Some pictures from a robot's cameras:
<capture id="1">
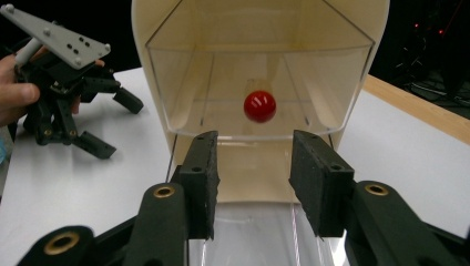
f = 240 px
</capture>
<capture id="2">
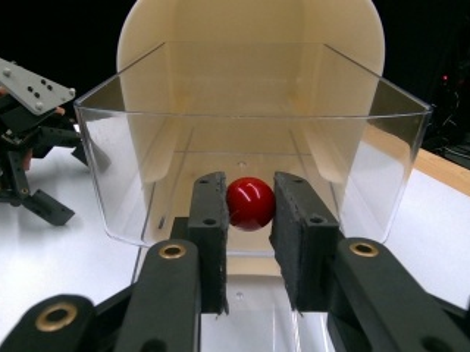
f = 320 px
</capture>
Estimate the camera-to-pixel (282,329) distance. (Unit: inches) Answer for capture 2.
about 8.9 inches
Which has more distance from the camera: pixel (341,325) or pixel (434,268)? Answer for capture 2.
pixel (434,268)
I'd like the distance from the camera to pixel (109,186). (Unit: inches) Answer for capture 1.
about 10.2 inches
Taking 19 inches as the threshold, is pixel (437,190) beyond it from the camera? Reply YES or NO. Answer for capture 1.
NO
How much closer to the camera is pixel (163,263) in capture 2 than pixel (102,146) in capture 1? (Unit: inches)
8.1 inches
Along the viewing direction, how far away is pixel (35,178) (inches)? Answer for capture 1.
about 10.5 inches
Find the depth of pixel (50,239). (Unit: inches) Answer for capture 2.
about 11.3 inches
